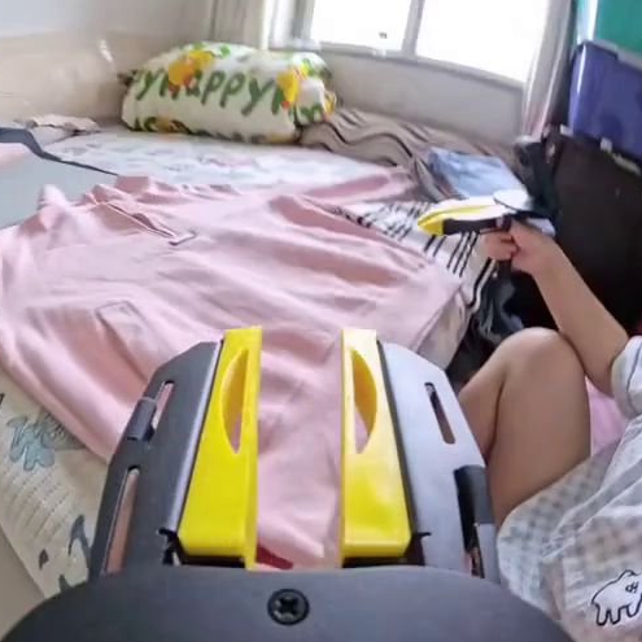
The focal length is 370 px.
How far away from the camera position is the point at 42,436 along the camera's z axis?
277 millimetres

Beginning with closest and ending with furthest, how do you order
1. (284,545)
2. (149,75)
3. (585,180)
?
(284,545)
(585,180)
(149,75)

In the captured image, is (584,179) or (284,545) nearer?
(284,545)

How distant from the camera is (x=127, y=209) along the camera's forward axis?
2.221 feet

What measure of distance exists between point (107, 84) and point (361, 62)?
160.4 centimetres

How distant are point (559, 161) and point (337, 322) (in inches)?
45.50

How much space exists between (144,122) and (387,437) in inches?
85.68

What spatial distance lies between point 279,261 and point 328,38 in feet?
7.30

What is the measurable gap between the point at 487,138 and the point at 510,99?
248mm

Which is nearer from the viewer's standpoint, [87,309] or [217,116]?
[87,309]

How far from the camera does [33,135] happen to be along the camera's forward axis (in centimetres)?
126.4

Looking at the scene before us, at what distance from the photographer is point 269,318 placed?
1.439ft

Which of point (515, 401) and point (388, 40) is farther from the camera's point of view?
point (388, 40)

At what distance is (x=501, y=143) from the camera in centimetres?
160.6

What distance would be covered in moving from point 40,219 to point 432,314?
729 mm

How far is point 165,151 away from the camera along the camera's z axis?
1304 millimetres

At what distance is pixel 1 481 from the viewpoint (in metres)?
0.24

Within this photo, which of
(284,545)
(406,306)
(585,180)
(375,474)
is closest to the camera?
(375,474)

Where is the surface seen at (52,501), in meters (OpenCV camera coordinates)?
(-0.226, 0.154, 0.235)

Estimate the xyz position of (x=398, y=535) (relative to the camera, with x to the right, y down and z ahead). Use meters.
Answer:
(0.015, 0.041, 0.062)

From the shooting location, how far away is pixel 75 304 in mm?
407

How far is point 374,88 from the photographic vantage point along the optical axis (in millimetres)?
1807

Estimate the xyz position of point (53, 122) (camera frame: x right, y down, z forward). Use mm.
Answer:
(-1331, -1007, 1367)
